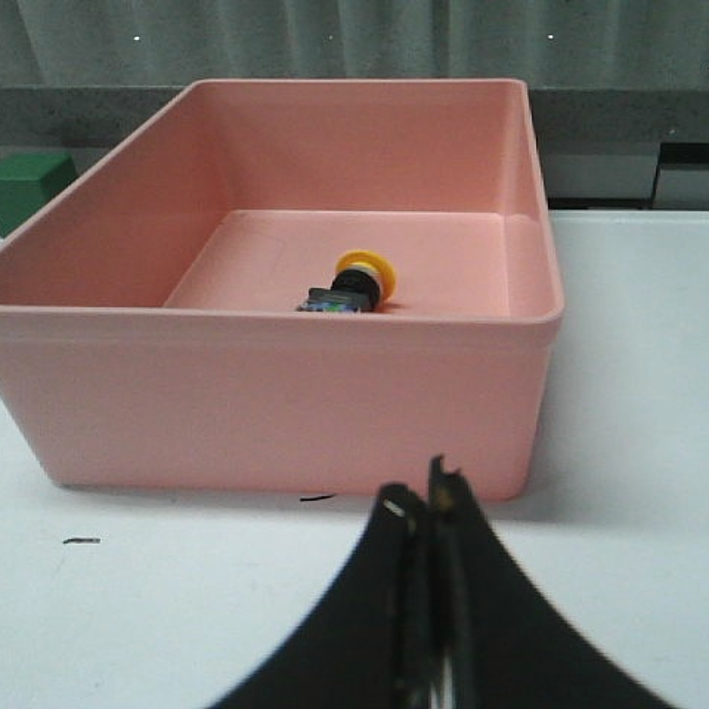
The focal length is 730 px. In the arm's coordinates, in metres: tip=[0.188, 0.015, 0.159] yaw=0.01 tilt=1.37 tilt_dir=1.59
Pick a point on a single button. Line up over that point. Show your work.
Single button: pixel (347, 290)
Spot straight below the gripper: below the picture
Gap right in the picture ≈ -0.047 m
Gap up in the picture ≈ 0.288 m
Picture right, in the arm's axes = (cos(yaw), sin(yaw)) = (cos(0.01), sin(0.01)) = (1.000, 0.010)
Picture up, in the arm's axes = (-sin(yaw), cos(yaw)) = (-0.010, 1.000)
Move = gap right × picture right + gap up × picture up = -0.047 × (1.000, 0.010) + 0.288 × (-0.010, 1.000) = (-0.050, 0.288) m
Goal = tip + move = (0.188, 0.015) + (-0.050, 0.288) = (0.138, 0.303) m
Distance to move = √((-0.050)² + 0.288²) = 0.292 m
Lined up to begin with (within 0.02 m)? 0.292 ≥ 0.02, so no
